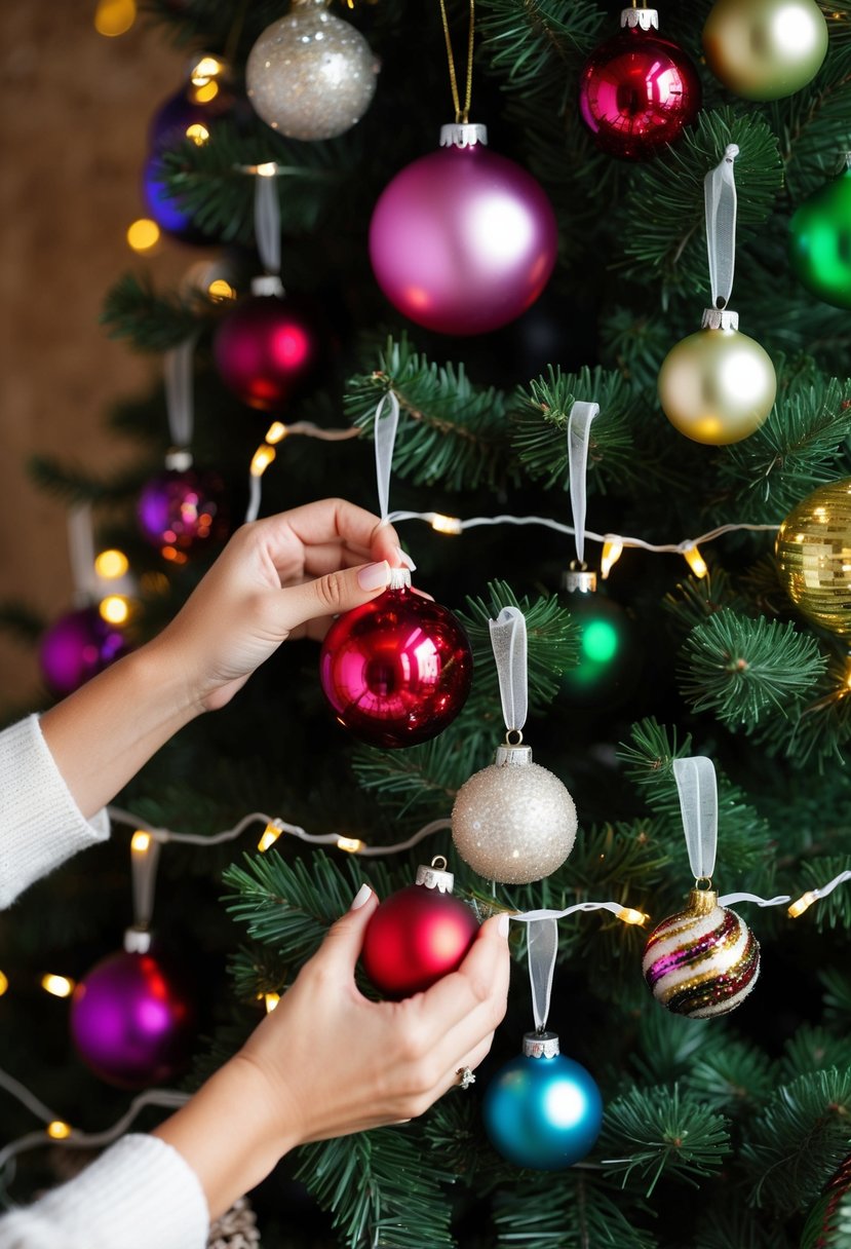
Q1. Could you estimate how far the blue bauble at column 543, row 1106 is from the camera? Give it in inches. Return JSON.
A1. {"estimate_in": 29.7}

Q2. I want to know how far the white ribbon loop at column 579, row 466 is from the camera. Give it in inches. Return JSON.
A2. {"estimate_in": 30.3}

Q3. Any idea how wide the blue bauble at column 543, row 1106 is? Give it in inches. Return JSON.
A3. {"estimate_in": 2.1}

Q4. Does a 1 inch opening suffice to grasp the white glitter bauble at column 513, row 820 across its width? Return JSON.
A4. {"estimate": false}

Q5. Measure the width of the maroon ornament at column 395, row 667 from the image. Give it in inches. Return JSON.
A5. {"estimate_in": 2.6}

Q6. Give an estimate of the overall length of the white ribbon loop at column 579, row 466. Give it in inches. Return JSON.
A6. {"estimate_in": 2.8}

Q7. How wide does the purple ornament at column 462, row 238 measure? Give it in inches. Return JSON.
A7. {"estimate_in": 3.5}

Q8. The purple ornament at column 462, row 238 to the blue bauble at column 543, row 1106, how far? Give it in inches. Return JSON.
A8. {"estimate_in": 15.6}

